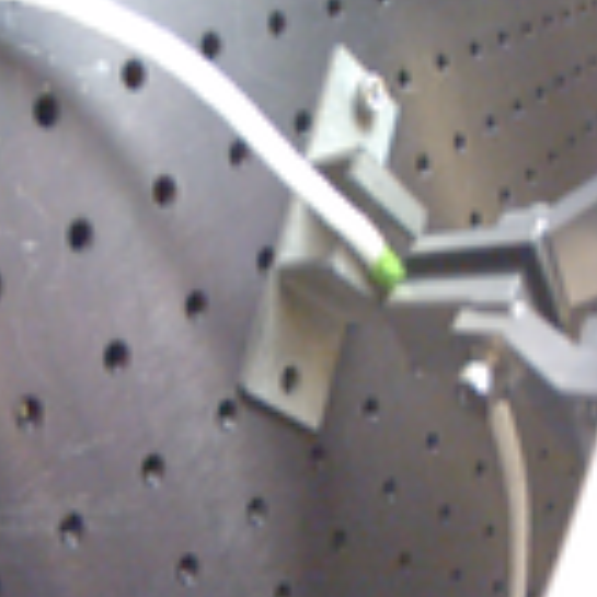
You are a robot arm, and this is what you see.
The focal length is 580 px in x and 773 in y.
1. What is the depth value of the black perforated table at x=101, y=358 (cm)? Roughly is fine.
14 centimetres
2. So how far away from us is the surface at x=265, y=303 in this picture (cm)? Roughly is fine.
17 centimetres
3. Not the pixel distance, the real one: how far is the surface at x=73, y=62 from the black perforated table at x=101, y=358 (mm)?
58 millimetres
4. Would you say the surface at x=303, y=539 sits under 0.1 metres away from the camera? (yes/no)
No
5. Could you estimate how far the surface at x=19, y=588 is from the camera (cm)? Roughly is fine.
13 centimetres
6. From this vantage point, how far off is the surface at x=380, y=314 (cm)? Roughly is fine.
16 centimetres
